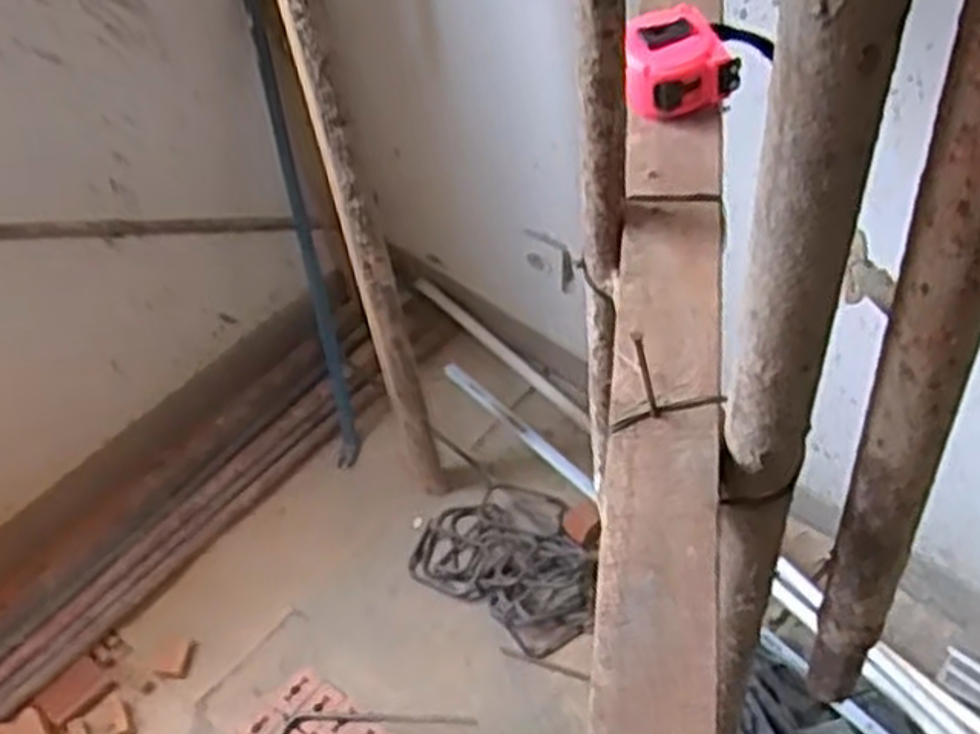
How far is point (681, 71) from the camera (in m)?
0.658
